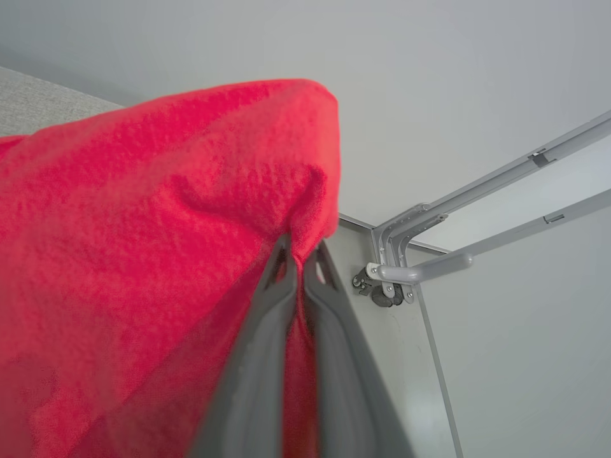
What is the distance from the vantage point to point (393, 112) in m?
0.54

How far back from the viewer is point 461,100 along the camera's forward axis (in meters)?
0.52

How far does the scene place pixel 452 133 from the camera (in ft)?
1.92

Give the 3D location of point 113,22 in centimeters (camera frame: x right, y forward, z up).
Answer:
(-23.9, 37.0, 25.7)

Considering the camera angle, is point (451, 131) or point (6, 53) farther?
point (451, 131)

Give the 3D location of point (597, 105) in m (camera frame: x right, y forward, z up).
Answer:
(0.508, 0.520, 0.214)

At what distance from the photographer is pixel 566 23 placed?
410 millimetres

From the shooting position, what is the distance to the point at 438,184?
0.73 meters

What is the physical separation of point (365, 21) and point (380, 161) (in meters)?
0.29

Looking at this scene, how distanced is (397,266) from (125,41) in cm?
72.1

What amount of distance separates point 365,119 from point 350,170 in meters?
0.13

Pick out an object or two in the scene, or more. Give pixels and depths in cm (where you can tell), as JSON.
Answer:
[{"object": "bracket", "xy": [417, 227], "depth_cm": 80.6}, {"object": "red garment", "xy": [107, 242]}]

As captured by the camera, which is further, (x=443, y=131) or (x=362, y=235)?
(x=362, y=235)

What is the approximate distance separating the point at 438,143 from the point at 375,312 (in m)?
0.43

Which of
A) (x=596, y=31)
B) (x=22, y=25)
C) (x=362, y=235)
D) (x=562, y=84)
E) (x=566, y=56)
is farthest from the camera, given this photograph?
(x=362, y=235)

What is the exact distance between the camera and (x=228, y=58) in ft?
1.41

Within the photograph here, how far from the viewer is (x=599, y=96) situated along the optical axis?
19.57 inches

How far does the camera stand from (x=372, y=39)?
0.42 metres
